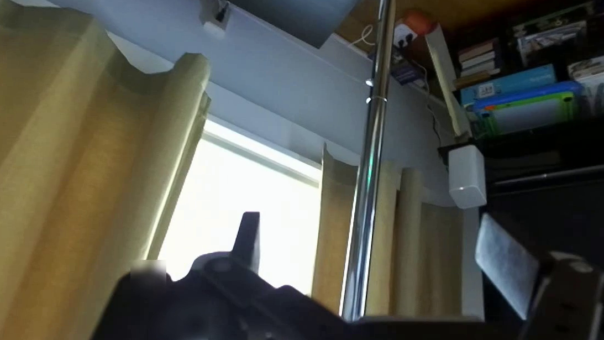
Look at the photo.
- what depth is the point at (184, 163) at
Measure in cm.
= 104.3
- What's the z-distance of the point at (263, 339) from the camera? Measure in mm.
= 93
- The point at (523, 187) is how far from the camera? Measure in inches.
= 63.8
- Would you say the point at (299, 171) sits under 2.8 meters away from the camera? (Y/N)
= Y
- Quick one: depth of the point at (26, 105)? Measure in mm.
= 859
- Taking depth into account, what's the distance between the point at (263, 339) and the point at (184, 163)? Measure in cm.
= 99.6
